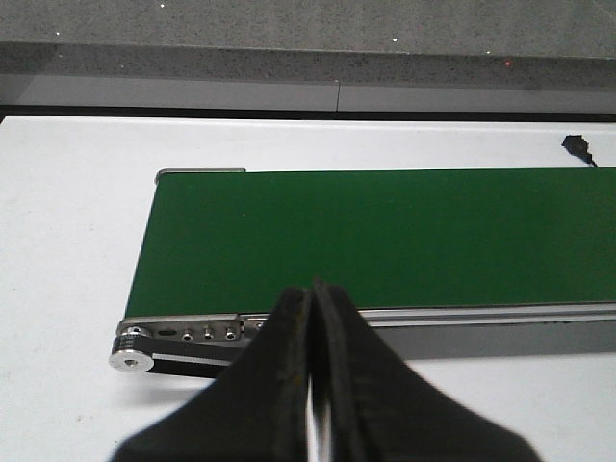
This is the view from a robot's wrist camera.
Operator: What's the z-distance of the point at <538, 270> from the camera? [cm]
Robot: 36.3 cm
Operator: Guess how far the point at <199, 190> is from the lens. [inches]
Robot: 16.2 in
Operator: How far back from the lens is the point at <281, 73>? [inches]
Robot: 22.4 in
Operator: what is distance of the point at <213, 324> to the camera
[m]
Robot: 0.322 m
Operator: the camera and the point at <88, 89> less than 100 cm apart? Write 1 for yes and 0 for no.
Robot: 1
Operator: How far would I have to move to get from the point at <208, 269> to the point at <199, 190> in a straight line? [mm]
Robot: 88 mm
